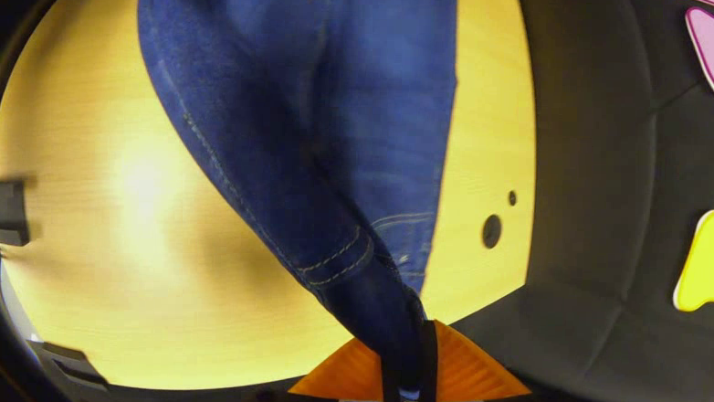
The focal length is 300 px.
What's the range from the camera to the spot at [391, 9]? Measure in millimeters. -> 224 millimeters.
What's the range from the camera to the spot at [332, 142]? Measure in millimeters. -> 223 millimeters.
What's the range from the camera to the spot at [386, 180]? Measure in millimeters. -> 261 millimeters.
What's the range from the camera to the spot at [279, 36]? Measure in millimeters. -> 183 millimeters.
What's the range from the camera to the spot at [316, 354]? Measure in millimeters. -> 251 millimeters.
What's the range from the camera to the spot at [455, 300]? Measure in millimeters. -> 354 millimeters.
